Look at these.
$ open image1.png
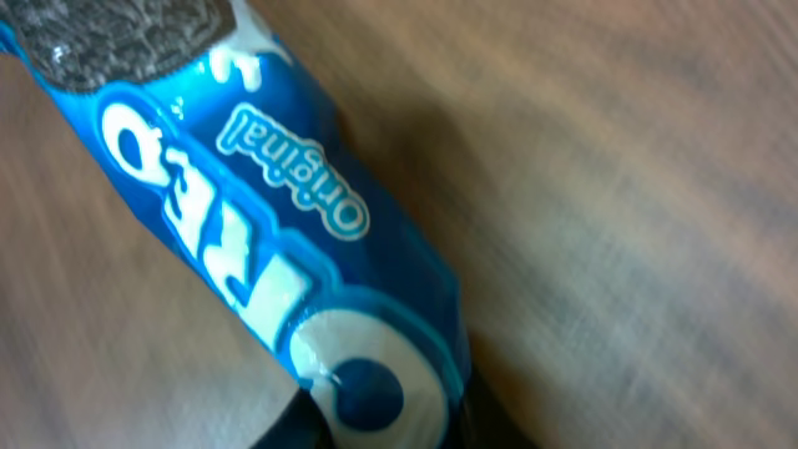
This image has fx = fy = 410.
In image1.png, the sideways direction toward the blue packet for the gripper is left.
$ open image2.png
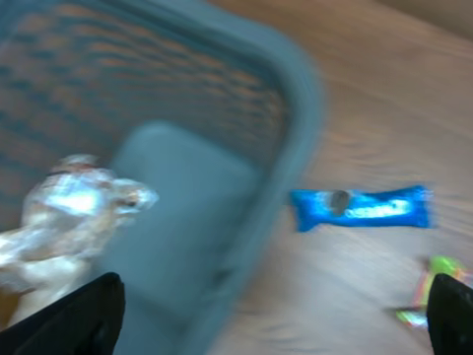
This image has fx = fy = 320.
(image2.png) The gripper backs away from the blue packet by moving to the left.
